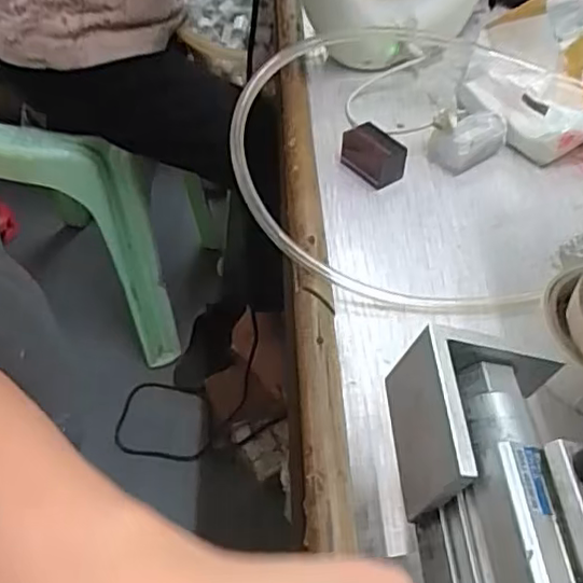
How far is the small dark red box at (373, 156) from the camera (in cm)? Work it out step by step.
Endpoints: (344, 132), (402, 177)
Physical size ≈ 4.9 cm
Apparent size = √((402 - 344)² + (177 - 132)²) = 73 px
Focal length ≈ 660 px
Depth = focal length · physical size / apparent size = 660 · 4.9 / 73 = 44.3 cm
